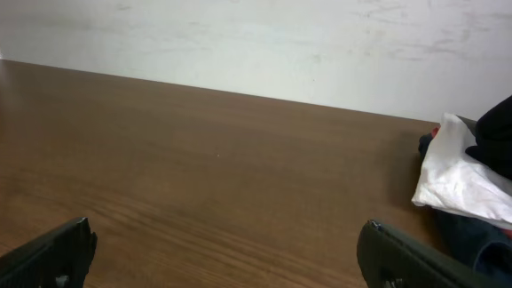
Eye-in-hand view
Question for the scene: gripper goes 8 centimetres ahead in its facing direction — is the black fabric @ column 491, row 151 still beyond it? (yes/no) yes
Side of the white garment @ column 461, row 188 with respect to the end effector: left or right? right
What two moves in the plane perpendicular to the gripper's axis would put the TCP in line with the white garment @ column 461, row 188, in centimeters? right: 23.5 centimetres, down: 10.3 centimetres
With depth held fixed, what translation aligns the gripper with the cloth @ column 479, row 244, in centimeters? right: 22.2 centimetres, down: 12.7 centimetres
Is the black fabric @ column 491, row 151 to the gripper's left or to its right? right
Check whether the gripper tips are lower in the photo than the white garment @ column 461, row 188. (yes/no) yes
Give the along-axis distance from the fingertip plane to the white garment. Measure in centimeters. 16.4 centimetres
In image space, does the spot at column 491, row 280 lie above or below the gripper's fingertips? below
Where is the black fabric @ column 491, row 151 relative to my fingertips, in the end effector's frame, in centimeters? right: 26.1 centimetres, down: 6.8 centimetres, forward: 17.7 centimetres
